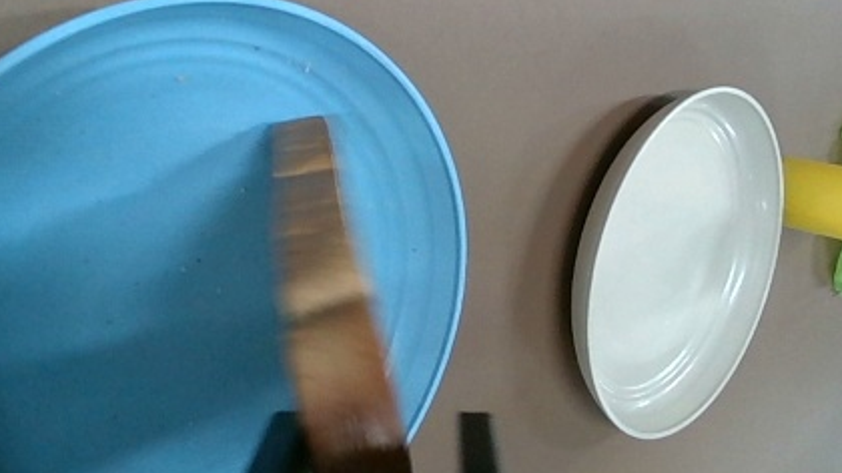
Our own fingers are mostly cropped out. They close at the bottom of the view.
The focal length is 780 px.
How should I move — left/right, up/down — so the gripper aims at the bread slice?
Left: 9 mm / up: 28 mm.

